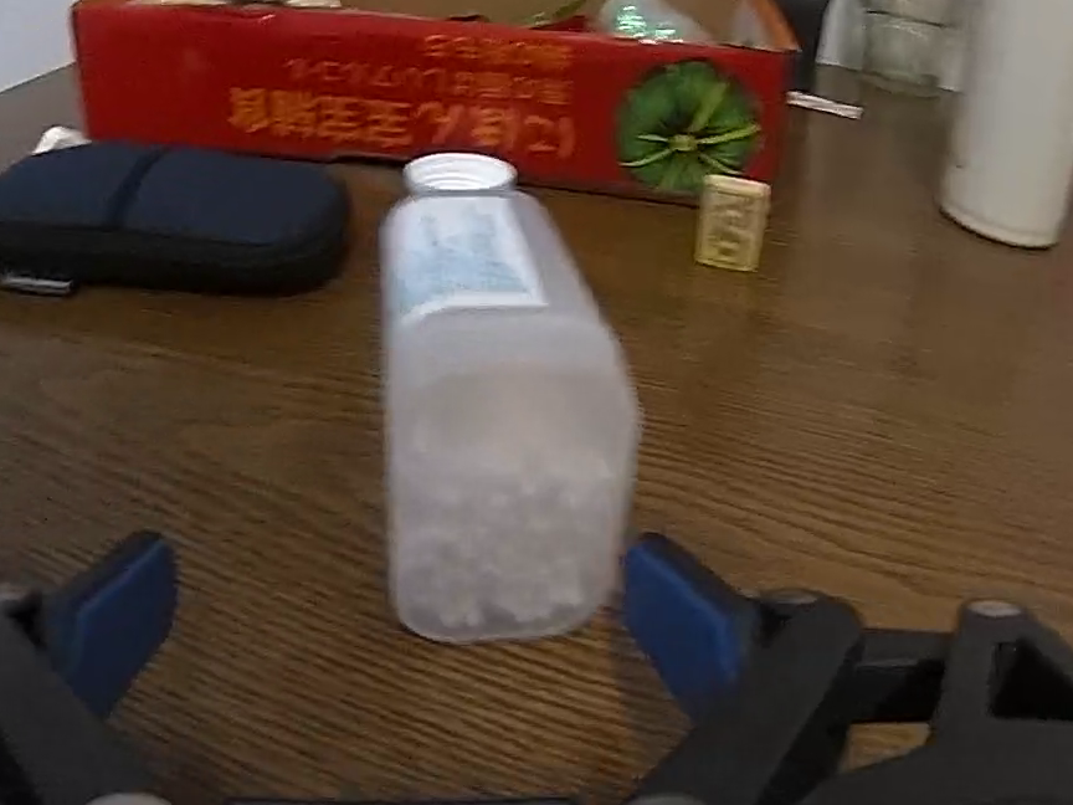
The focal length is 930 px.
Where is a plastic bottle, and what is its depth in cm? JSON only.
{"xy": [501, 404], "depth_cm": 15.2}
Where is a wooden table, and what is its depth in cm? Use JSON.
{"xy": [960, 429], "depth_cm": 23.6}
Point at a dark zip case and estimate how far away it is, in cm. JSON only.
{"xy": [159, 220], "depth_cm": 29.4}
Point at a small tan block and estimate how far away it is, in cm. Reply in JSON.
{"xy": [733, 220], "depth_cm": 31.3}
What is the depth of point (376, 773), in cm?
15.0
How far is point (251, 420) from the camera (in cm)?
24.1
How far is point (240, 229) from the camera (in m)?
0.295
